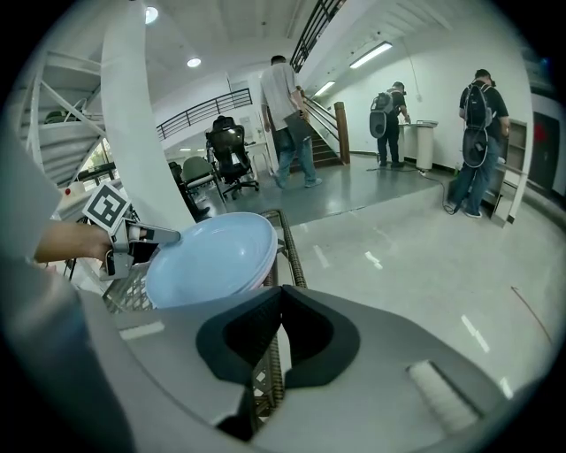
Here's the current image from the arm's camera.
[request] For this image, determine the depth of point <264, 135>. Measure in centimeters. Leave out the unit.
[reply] 253.4
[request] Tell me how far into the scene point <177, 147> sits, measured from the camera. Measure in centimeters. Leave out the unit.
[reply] 456.8
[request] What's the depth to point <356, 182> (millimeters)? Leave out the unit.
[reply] 1532
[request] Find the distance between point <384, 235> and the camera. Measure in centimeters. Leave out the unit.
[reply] 72.1
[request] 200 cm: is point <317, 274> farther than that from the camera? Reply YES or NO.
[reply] NO
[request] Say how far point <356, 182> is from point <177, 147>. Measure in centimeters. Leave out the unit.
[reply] 701.2
